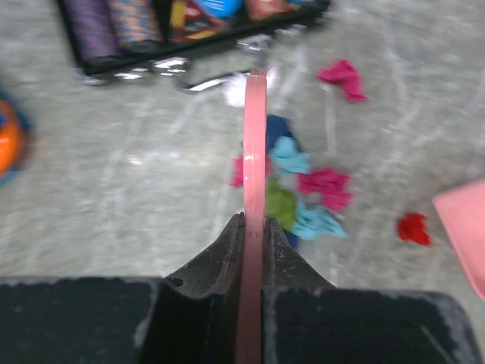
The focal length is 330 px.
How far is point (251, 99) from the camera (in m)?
0.153
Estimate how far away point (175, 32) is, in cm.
36.6
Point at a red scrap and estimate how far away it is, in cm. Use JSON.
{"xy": [412, 229], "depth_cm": 38.5}
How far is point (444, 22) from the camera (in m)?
0.403
